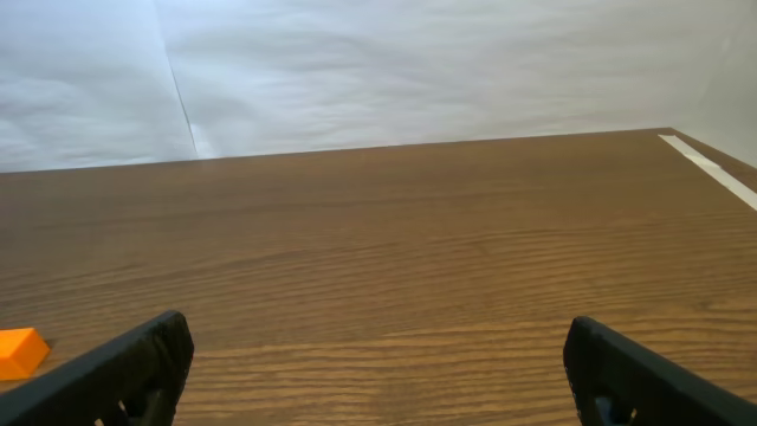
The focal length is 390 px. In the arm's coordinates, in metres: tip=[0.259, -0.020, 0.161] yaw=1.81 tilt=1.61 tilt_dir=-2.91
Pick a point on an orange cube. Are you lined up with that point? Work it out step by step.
Orange cube: at (25, 349)
Where the gripper would land, going straight down: below the picture
Gap right in the picture ≈ -0.277 m
Gap up in the picture ≈ 0.107 m
Picture right, in the arm's axes = (cos(yaw), sin(yaw)) = (cos(1.81), sin(1.81)) = (-0.237, 0.972)
Picture up, in the arm's axes = (-sin(yaw), cos(yaw)) = (-0.972, -0.237)
Move = gap right × picture right + gap up × picture up = -0.277 × (-0.237, 0.972) + 0.107 × (-0.972, -0.237) = (-0.038, -0.295) m
Target = tip + move = (0.259, -0.020) + (-0.038, -0.295) = (0.221, -0.315) m
Length of the move = √((-0.038)² + (-0.295)²) = 0.297 m
Lined up (within 0.02 m)? 0.297 ≥ 0.02, so no
